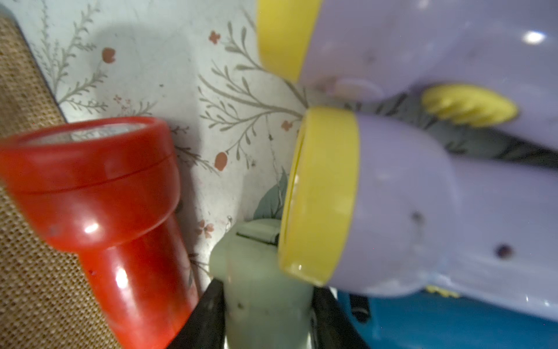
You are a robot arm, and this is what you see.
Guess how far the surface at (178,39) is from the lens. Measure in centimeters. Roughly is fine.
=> 7 cm
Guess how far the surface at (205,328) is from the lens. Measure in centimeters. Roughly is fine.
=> 6 cm
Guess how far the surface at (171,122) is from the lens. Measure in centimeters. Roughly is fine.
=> 9 cm
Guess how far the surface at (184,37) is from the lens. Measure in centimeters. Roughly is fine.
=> 7 cm
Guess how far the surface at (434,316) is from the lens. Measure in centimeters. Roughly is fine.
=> 7 cm
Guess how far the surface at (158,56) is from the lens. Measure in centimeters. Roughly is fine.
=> 8 cm
